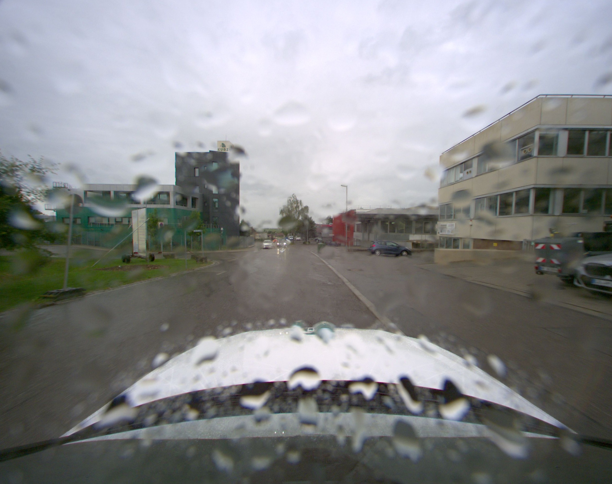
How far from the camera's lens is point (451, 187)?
68.9 ft

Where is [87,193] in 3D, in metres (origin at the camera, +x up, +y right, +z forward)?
(9.65, -45.96, 47.30)

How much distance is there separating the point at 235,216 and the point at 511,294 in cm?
5292

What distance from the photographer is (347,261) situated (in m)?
15.7

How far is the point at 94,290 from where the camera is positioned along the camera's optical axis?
7.54 metres

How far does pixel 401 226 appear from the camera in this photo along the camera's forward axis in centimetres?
3550

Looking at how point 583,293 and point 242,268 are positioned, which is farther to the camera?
point 242,268

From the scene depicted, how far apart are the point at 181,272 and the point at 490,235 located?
65.6 feet

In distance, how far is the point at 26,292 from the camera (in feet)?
22.4

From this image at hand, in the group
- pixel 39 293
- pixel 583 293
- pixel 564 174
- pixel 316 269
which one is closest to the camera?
pixel 583 293

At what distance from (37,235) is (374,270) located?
39.1ft

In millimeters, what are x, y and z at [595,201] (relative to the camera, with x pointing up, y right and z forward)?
(2588, 19184, 15389)

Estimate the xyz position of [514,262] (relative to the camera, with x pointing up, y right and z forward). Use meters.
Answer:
(-1.11, 10.53, 11.81)

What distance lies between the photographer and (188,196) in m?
47.3

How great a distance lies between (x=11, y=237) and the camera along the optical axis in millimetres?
6547

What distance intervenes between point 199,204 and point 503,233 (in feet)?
173

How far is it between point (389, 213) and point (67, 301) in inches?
1377

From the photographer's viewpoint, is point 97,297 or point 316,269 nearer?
point 97,297

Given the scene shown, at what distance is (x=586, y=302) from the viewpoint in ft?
16.6

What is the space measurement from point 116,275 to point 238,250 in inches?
928

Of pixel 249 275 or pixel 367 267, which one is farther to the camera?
pixel 367 267

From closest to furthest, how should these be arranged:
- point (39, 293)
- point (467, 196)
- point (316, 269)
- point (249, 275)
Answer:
point (39, 293) < point (249, 275) < point (316, 269) < point (467, 196)
